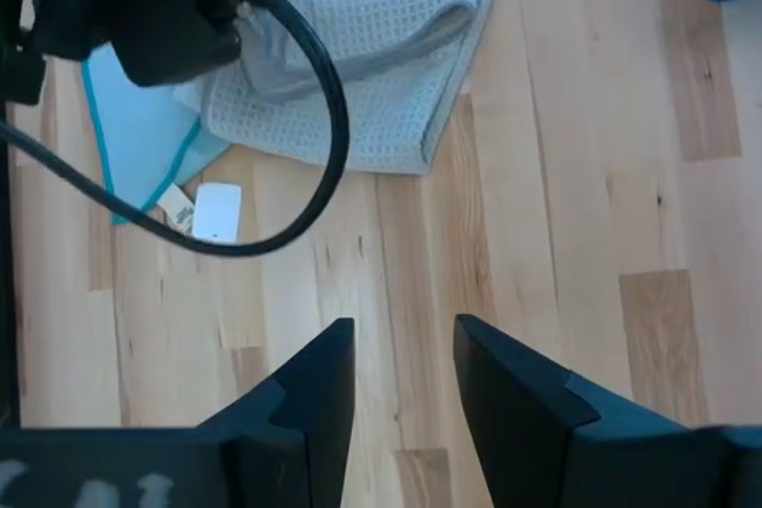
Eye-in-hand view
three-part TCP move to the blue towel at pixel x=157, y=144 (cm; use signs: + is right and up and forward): -17.9, 1.3, 29.4
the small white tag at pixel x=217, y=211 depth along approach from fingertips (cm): 26.5
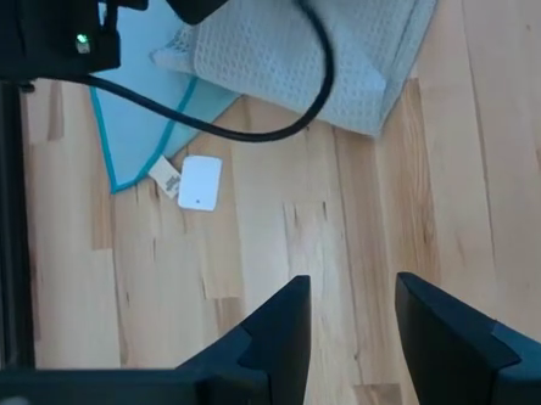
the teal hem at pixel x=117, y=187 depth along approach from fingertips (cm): 27.5
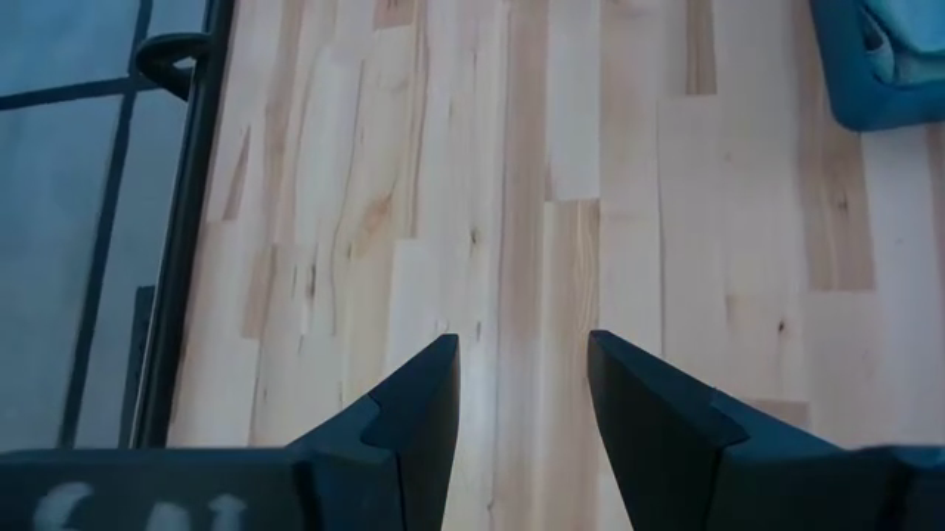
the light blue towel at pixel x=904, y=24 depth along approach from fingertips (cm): 21.9
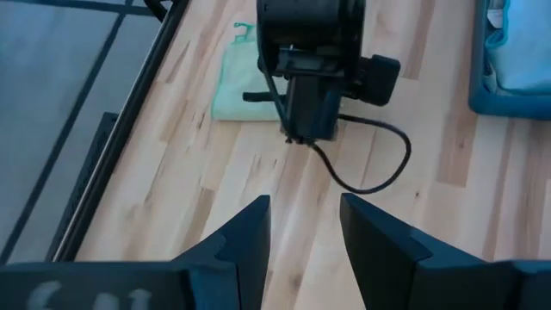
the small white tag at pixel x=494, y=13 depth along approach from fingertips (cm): 32.8
